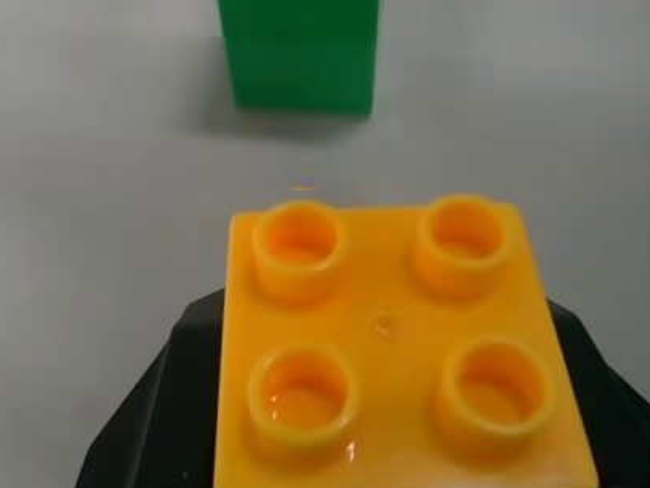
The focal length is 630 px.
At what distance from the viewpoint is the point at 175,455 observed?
0.060 meters

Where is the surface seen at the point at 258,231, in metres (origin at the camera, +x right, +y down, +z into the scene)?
(-0.007, -0.001, 0.068)

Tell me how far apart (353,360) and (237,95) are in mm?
97

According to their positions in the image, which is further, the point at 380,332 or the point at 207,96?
the point at 207,96

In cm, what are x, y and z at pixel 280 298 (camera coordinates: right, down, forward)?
(-0.5, 0.6, 6.8)

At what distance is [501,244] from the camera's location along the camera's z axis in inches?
2.67

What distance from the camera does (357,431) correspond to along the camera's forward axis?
0.195ft

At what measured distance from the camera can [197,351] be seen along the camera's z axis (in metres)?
0.073

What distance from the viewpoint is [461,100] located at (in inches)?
6.11

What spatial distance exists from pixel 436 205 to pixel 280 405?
2.8cm

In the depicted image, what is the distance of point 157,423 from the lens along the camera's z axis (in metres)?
0.063

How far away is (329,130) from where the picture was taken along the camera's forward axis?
5.90 inches

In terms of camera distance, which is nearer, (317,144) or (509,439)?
(509,439)

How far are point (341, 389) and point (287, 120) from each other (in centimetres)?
10.2

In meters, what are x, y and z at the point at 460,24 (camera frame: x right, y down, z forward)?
(0.036, -0.059, 0.172)

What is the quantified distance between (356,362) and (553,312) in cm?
3.0

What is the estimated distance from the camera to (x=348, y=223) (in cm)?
7.3

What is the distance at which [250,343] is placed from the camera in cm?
6.5

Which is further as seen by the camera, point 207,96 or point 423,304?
point 207,96
